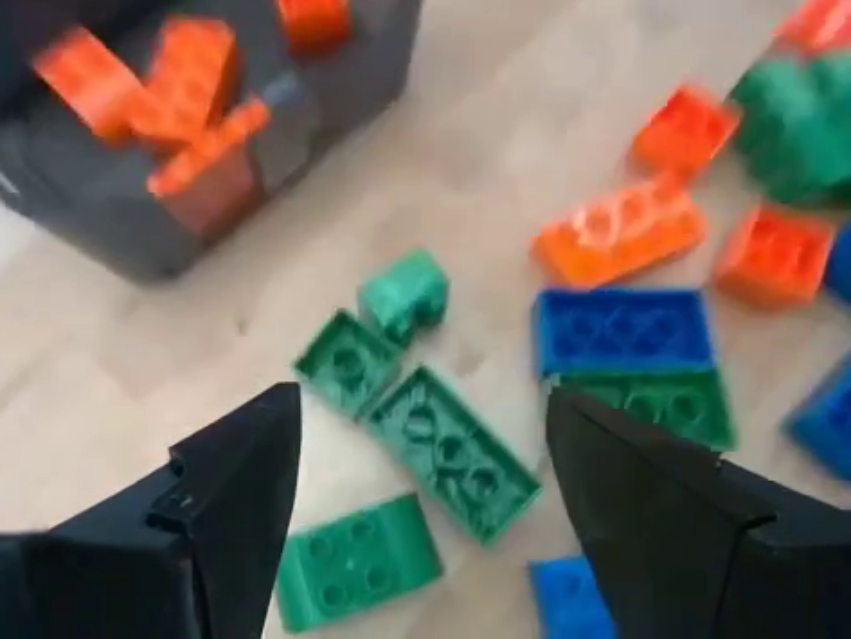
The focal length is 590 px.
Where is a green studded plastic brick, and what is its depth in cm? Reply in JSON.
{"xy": [348, 366], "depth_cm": 23.7}
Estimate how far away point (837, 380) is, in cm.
23.1
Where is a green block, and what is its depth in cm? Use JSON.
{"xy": [403, 297], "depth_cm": 23.0}
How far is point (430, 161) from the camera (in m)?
0.286
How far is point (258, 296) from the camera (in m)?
0.265
